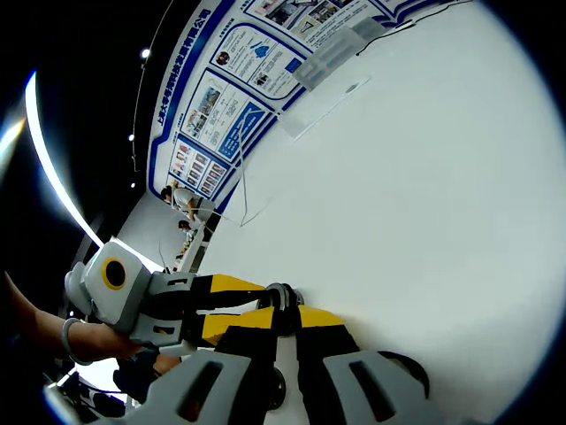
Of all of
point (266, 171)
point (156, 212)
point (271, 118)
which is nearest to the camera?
point (266, 171)

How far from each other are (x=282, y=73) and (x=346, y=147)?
199.9 cm

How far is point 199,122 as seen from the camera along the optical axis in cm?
217.1

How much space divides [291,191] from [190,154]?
9.961 feet

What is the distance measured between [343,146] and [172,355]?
28.4 centimetres

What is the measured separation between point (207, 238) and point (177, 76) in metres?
2.198

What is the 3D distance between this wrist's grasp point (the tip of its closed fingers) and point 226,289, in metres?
0.054

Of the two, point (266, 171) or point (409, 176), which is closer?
point (409, 176)

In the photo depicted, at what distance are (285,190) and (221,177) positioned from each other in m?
2.965

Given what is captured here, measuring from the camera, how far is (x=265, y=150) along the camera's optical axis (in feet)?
2.469

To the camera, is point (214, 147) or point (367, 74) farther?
point (214, 147)

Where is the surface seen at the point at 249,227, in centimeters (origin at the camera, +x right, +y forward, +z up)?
(-6.9, 35.0, -1.7)

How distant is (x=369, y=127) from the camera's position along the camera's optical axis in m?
0.187

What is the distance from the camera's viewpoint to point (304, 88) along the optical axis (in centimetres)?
169.1

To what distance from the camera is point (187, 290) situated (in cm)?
14.0

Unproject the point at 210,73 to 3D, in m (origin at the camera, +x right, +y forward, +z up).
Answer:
(-0.893, 1.585, 1.717)

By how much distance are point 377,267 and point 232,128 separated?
101.33 inches

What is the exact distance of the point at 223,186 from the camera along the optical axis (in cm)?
313.5

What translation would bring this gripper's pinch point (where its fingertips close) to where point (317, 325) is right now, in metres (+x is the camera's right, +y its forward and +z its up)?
(0.012, -0.043, 0.009)

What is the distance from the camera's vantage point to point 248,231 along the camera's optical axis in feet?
1.139

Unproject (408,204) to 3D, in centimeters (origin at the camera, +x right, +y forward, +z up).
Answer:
(7.8, 10.1, 0.9)

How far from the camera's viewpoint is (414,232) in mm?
89

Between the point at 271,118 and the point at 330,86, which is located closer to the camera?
the point at 330,86

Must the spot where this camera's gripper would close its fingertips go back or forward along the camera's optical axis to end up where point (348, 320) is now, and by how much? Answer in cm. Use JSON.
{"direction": "back", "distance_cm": 3.0}

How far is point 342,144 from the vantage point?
0.220 m

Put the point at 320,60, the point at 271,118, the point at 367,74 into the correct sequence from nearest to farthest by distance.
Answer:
1. the point at 367,74
2. the point at 320,60
3. the point at 271,118

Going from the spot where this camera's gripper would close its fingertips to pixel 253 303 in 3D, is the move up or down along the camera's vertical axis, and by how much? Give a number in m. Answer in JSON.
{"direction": "down", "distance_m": 0.032}
